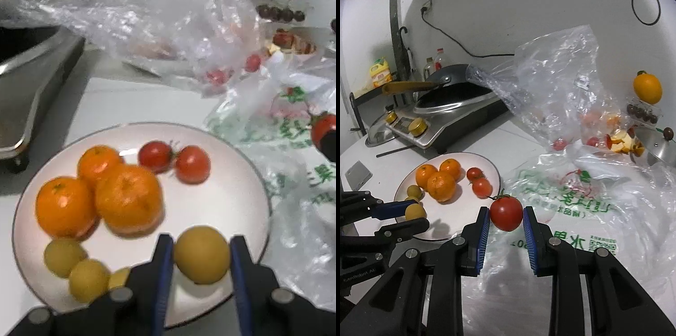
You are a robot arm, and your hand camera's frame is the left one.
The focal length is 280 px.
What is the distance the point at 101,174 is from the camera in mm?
192

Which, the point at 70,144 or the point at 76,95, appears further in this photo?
the point at 76,95

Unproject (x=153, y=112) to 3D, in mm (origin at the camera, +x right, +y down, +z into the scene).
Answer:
(-17, -66, 322)

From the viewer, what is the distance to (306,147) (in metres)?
0.262

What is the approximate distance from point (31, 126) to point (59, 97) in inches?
7.74

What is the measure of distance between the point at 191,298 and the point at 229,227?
61mm

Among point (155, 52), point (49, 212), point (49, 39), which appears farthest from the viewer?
point (155, 52)

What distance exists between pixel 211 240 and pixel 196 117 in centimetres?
22.0

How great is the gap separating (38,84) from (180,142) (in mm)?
139

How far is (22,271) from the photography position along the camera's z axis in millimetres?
137

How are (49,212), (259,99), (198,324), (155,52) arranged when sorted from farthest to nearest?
(155,52) > (259,99) > (49,212) > (198,324)

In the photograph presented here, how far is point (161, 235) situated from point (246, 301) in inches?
2.10

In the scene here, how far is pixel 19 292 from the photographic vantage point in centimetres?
15.9

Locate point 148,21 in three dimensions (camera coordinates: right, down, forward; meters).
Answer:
(-0.030, -0.197, 0.332)

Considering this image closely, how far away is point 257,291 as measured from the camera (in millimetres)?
78

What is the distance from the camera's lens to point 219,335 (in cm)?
13.4

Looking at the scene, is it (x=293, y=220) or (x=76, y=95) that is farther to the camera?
(x=76, y=95)

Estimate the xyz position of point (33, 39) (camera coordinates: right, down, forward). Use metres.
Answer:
(-0.185, -0.171, 0.306)

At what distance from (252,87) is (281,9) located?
14.93 inches

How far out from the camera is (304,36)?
379 millimetres

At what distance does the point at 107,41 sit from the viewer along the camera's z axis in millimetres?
348

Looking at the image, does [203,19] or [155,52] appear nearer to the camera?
[203,19]

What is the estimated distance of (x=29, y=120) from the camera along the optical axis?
0.191 metres
